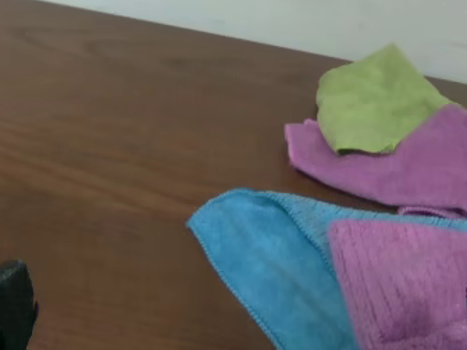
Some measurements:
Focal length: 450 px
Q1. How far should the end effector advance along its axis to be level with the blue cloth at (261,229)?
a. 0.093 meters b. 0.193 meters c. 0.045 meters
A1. b

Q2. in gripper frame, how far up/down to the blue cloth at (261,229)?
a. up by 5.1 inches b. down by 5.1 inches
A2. b

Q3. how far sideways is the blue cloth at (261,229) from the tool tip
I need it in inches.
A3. right by 0.5 inches

